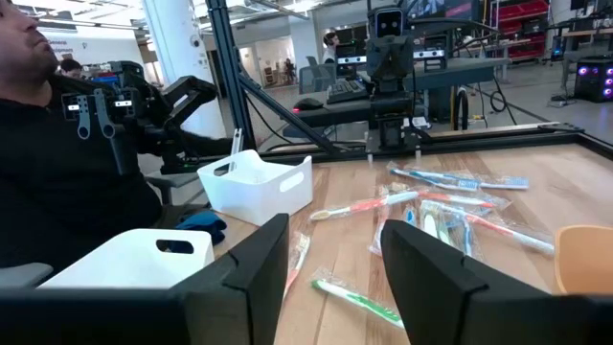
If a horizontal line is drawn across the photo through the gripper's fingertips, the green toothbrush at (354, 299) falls below it.
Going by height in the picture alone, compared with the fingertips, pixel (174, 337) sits lower.
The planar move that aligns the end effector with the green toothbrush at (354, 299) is 37 millimeters to the right and 173 millimeters down.
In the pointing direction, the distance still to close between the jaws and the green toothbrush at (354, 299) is 154 millimeters.
